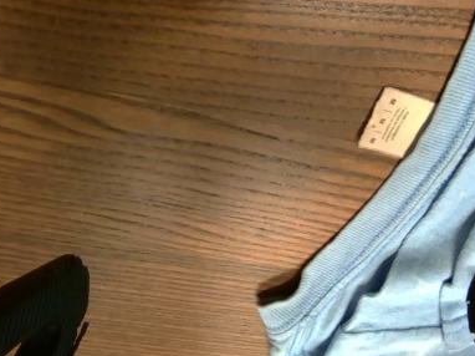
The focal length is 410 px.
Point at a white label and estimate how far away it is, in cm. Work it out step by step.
Location: (402, 110)
Opposite edges: (383, 152), (410, 93)
Size in the image = √((410 - 383)² + (152 - 93)²) = 65 px
Real size ≈ 2.6 cm
Depth = focal length · real size / size in the image = 410 · 2.6 / 65 = 16.4 cm
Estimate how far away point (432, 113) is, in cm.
16.0
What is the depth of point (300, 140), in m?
0.162
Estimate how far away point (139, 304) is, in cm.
19.8
